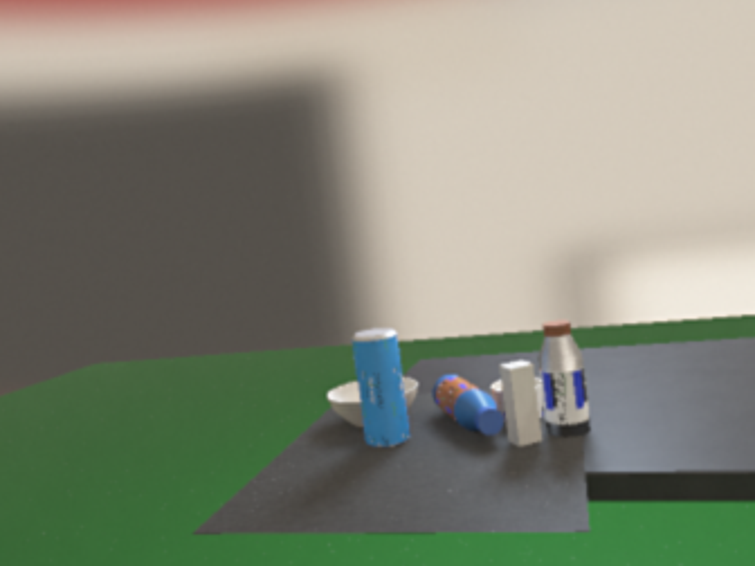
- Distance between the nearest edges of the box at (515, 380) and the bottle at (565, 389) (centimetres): 1.8
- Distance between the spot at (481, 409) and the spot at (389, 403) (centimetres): 10.5
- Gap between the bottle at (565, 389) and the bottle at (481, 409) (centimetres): 4.9
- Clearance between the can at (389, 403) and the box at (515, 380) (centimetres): 11.8
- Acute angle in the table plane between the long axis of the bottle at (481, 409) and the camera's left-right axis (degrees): 78
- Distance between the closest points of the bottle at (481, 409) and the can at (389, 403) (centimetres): 5.5
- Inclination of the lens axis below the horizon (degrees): 5
